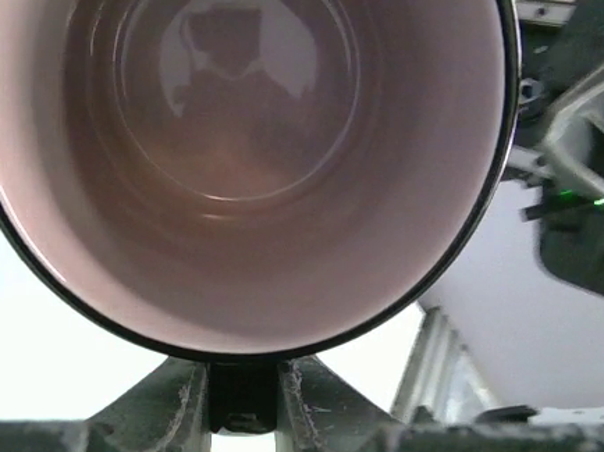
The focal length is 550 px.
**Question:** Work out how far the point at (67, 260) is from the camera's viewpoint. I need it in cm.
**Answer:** The camera is 10.4 centimeters from the point at (67, 260).

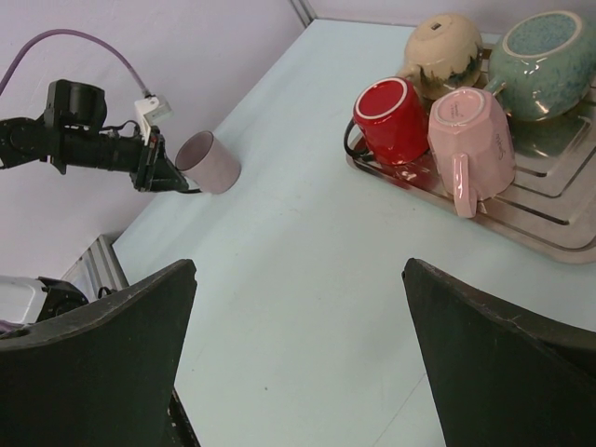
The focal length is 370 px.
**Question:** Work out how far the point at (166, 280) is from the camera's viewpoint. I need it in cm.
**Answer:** The camera is 11.9 centimeters from the point at (166, 280).

